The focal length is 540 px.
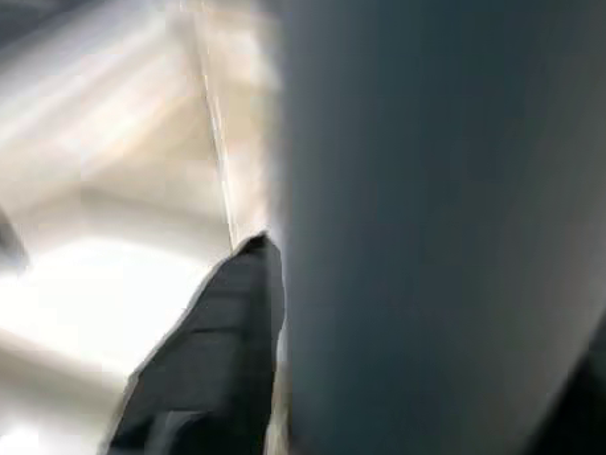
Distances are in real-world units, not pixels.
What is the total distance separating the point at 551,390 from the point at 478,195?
26 millimetres

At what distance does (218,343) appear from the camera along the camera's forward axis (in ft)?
0.222

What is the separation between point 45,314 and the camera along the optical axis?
0.884 feet

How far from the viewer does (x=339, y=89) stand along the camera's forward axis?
0.046m

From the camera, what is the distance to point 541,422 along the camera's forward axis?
0.200ft

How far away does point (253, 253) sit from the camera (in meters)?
0.085

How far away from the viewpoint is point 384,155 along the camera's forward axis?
0.047 m

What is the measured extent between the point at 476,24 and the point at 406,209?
0.057 ft

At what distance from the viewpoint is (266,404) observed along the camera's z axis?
71 mm

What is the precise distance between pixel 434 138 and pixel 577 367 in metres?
0.034

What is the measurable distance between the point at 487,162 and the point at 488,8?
13mm

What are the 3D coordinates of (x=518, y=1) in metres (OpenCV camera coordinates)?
(0.016, -0.017, 0.037)

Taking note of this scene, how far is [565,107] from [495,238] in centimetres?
1.3

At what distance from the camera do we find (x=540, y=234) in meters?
0.048

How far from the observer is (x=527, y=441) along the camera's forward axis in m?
0.062

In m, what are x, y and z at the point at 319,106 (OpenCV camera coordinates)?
(0.002, -0.011, 0.048)

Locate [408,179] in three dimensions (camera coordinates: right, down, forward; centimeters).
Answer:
(0.9, -0.4, 4.7)
